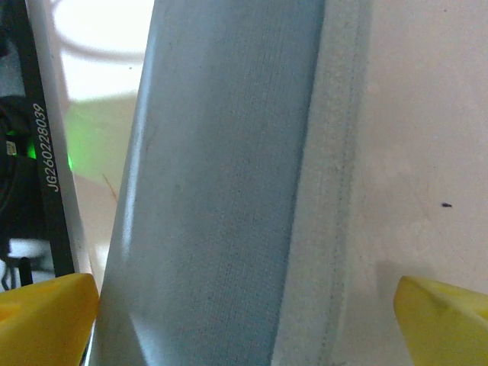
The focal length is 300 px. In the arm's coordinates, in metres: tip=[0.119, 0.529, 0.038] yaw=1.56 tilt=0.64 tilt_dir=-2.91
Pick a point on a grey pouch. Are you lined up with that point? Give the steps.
Grey pouch: at (221, 191)
Going straight down, the gripper lands at: (246, 290)
Error right in the image ≈ -0.004 m
Error up in the image ≈ 0.029 m
Image right, in the arm's axes = (cos(yaw), sin(yaw)) = (cos(1.56), sin(1.56)) = (0.011, 1.000)
Image up, in the arm's axes = (-sin(yaw), cos(yaw)) = (-1.000, 0.011)
Move = error right × image right + error up × image up = -0.004 × (0.011, 1.000) + 0.029 × (-1.000, 0.011) = (-0.029, -0.004) m
New position = tip + move = (0.119, 0.529) + (-0.029, -0.004) = (0.090, 0.525) m
Distance to move = √((-0.029)² + (-0.004)²) = 0.029 m
Lined up (within 0.02 m)? 0.029 ≥ 0.02, so no
